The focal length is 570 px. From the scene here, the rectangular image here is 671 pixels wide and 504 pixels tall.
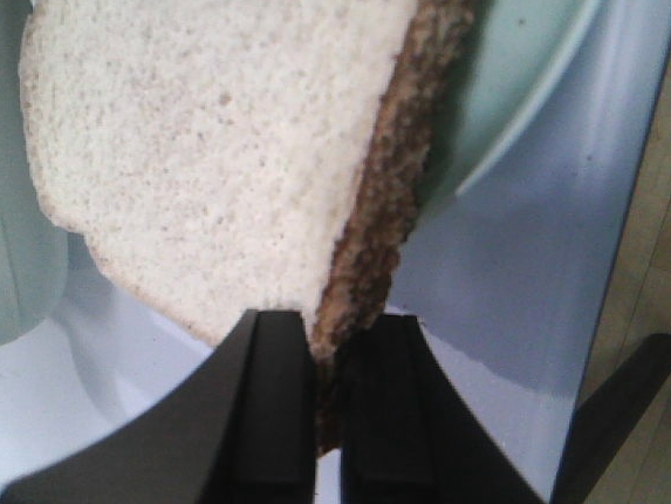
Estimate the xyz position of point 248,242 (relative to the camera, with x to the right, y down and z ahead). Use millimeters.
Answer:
(-19, -2, 127)

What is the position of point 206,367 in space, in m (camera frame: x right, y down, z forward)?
(-0.020, 0.018, 0.091)

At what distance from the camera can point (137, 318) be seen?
0.261 meters

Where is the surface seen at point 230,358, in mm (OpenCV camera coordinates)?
(-17, 17, 94)

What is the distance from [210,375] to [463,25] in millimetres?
70

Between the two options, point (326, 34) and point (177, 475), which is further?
point (326, 34)

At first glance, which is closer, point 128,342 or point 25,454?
point 128,342

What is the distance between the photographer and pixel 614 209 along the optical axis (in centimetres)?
11.1

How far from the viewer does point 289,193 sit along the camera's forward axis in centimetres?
11.5

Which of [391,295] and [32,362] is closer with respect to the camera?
[391,295]

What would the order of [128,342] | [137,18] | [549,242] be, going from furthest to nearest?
[128,342], [137,18], [549,242]

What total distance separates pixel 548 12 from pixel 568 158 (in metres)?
0.028

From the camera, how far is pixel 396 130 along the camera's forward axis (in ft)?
0.316

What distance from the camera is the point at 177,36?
0.135 m

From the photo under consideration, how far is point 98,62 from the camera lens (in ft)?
0.511

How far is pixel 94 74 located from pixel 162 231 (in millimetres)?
50

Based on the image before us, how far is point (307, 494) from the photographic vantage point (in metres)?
0.078

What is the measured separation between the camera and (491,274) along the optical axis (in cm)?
13.0

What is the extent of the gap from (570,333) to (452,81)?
5.9cm

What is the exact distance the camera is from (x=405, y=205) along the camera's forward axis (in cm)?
10.5

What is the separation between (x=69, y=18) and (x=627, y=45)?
0.143 meters

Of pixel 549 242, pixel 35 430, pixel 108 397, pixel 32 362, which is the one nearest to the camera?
pixel 549 242

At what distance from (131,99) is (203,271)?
0.051 metres
